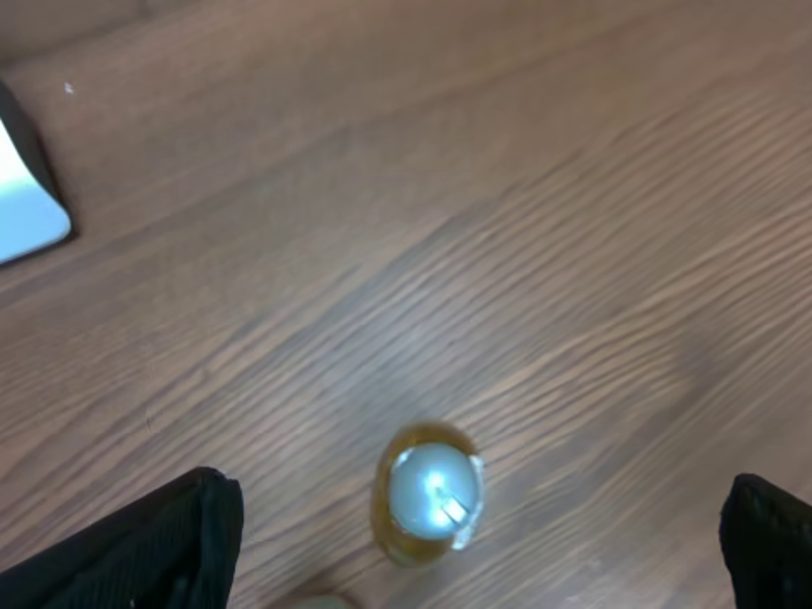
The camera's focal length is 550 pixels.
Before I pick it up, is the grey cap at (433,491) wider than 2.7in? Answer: No
